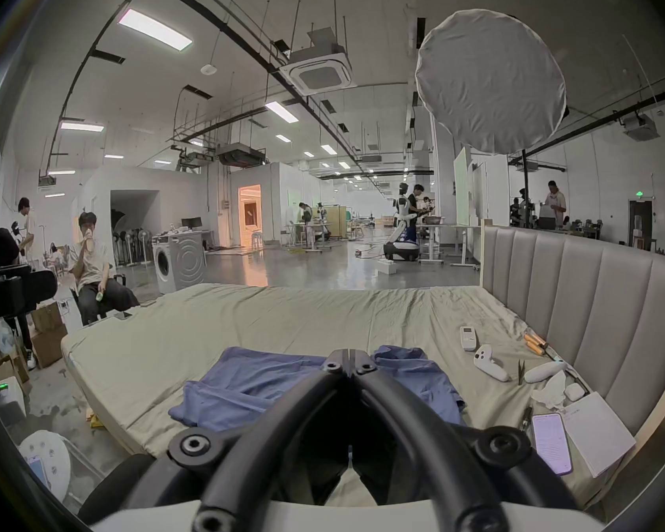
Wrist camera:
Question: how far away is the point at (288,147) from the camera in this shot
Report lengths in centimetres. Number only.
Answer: 757.2

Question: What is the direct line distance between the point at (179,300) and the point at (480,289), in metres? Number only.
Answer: 1.726

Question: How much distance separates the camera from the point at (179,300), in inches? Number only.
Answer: 45.6

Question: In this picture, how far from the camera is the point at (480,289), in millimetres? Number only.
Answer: 1028

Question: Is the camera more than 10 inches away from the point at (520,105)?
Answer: Yep.

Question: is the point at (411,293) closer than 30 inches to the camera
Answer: Nope.

